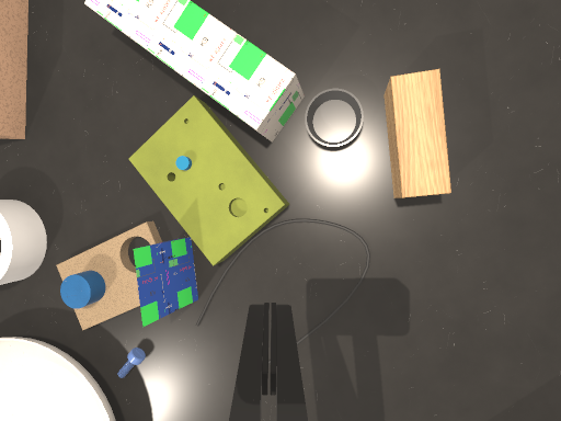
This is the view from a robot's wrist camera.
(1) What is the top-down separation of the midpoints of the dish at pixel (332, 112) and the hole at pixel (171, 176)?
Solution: 18 centimeters.
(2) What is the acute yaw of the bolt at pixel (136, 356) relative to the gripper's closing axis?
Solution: 50 deg.
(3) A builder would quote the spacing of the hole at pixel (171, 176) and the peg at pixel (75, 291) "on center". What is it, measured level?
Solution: 17 centimeters.
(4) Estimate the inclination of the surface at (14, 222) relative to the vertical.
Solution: 0 deg.
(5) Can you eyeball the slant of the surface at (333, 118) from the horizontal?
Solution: 0 deg.
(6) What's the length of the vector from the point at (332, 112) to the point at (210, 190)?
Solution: 15 centimeters.
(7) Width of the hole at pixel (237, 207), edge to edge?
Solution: 2 centimeters.
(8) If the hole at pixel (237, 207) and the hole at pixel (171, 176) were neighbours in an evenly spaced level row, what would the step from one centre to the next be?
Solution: 8 centimeters.
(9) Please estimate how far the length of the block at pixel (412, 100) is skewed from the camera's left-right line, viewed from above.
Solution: 84 deg.
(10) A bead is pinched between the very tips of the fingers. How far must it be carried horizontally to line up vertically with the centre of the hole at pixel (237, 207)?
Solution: 9 centimeters.
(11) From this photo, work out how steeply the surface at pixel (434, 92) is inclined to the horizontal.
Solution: 0 deg.
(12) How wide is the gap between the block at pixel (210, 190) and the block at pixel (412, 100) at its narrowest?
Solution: 11 centimeters.
